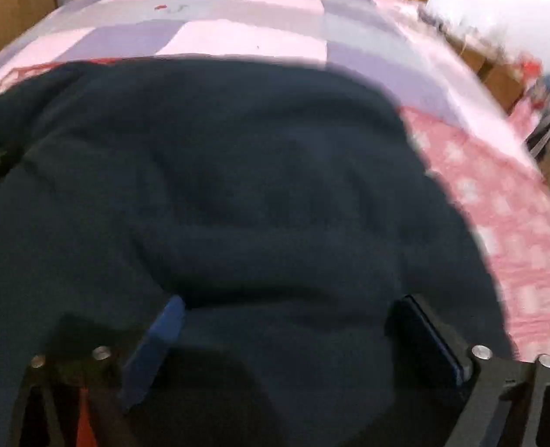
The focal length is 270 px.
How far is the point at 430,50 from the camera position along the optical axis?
0.729 metres

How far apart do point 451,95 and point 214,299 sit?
0.707 m

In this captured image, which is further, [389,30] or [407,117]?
[389,30]

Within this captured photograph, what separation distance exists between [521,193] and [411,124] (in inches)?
11.14

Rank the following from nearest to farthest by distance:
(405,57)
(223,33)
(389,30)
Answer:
1. (223,33)
2. (405,57)
3. (389,30)

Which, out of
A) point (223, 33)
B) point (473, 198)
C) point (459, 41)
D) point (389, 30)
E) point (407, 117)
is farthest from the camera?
point (459, 41)

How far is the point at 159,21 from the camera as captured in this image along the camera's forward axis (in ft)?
1.665

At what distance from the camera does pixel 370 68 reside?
47.5 centimetres

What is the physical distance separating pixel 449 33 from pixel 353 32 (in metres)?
1.188

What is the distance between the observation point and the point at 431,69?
1.912ft

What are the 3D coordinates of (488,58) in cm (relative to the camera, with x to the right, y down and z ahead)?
(145.4, -115.8, 116.0)

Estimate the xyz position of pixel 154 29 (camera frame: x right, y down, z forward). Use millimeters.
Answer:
(-298, -452, 471)

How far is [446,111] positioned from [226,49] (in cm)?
46.5

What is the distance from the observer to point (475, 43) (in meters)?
1.134

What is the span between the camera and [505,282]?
242 millimetres

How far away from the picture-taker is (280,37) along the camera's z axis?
491 mm

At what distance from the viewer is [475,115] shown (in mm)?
494

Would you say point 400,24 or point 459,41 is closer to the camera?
point 400,24

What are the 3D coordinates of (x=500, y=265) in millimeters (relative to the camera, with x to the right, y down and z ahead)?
(289, 57, 255)

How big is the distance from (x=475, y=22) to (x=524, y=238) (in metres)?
2.082

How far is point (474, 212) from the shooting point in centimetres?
29.5

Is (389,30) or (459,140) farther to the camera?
(389,30)

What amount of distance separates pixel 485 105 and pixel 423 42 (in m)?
0.429
